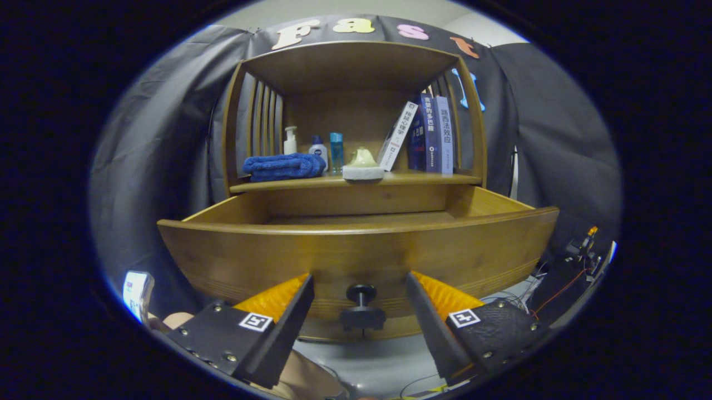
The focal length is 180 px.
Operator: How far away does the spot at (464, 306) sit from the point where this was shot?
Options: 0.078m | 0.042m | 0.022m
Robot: 0.078m
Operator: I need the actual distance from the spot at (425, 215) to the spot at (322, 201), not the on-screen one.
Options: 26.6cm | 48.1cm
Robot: 26.6cm
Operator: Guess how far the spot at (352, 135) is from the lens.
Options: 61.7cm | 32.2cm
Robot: 61.7cm
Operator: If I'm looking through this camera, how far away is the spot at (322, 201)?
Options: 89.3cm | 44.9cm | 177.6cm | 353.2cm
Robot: 44.9cm
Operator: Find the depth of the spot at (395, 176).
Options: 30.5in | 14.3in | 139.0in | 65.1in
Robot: 14.3in
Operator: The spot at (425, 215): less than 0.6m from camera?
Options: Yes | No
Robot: Yes
